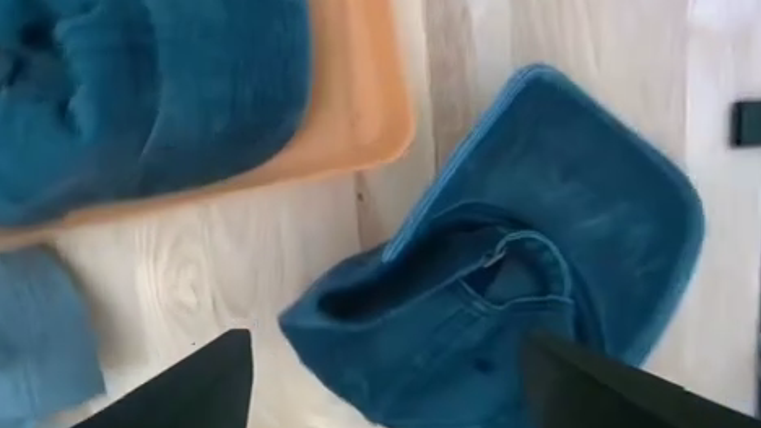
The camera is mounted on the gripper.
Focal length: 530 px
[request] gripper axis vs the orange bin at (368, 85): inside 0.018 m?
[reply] No
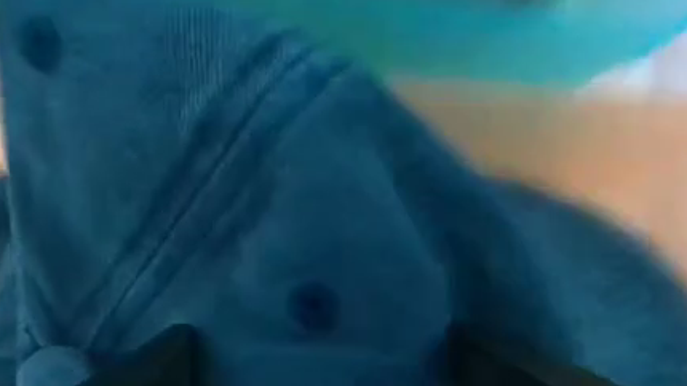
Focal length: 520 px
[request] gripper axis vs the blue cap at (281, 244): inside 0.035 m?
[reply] Yes
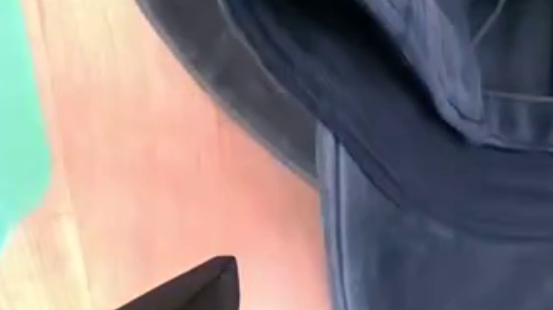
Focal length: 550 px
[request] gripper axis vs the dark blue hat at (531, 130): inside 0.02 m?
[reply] No
